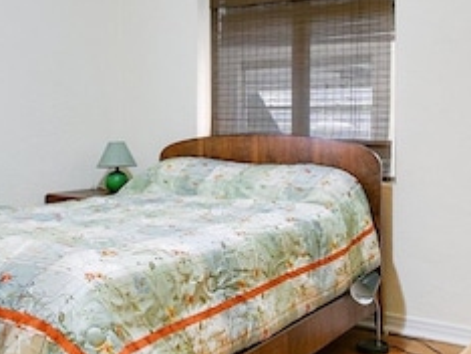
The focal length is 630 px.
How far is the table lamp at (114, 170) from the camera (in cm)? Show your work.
Edge pixels: (125, 142), (105, 192)
Actual size ≈ 33.9 cm
Apparent size = sqrt((125 - 105)^2 + (192 - 142)^2) = 54 px
Distance = focal length * actual size / apparent size = 630 * 33.9 / 54 = 395.5 cm
